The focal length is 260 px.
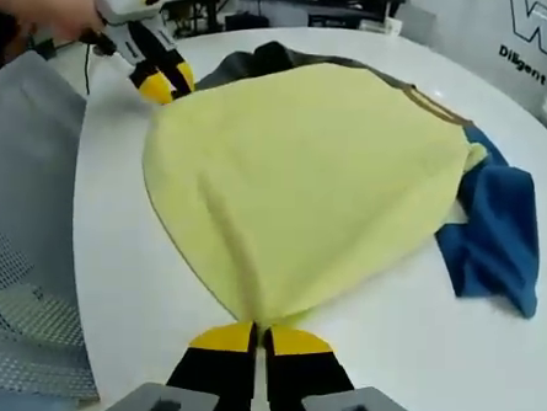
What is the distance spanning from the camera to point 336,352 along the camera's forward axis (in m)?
0.120

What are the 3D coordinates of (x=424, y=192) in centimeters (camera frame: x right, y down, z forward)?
(12.2, -1.0, 18.5)

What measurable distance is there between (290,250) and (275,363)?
0.273 feet

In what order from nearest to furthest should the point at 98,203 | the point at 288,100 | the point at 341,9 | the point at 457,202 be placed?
1. the point at 98,203
2. the point at 457,202
3. the point at 288,100
4. the point at 341,9

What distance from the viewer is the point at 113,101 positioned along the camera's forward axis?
1.000 ft

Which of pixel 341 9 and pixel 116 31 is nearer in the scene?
pixel 116 31

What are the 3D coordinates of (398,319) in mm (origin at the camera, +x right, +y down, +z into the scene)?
(76, 67, 132)

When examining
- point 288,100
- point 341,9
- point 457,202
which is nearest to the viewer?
point 457,202

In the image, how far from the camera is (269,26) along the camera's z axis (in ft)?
7.221

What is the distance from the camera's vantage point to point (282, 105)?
0.264 m

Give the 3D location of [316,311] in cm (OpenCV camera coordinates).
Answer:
(2.4, 5.9, 13.5)

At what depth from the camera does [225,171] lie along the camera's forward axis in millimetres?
201

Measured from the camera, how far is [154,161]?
0.207 meters

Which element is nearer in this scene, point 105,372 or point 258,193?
point 105,372

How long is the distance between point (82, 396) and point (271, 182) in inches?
7.72

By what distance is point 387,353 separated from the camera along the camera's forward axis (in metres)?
0.118

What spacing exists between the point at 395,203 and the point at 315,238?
69 millimetres

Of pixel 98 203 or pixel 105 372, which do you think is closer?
pixel 105 372

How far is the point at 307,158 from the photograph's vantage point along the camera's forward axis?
0.217m

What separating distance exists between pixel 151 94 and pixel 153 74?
2.3cm

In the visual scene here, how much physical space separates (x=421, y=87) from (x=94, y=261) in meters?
0.543

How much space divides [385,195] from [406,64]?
0.519 m

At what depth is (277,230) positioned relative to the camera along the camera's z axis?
0.542 feet
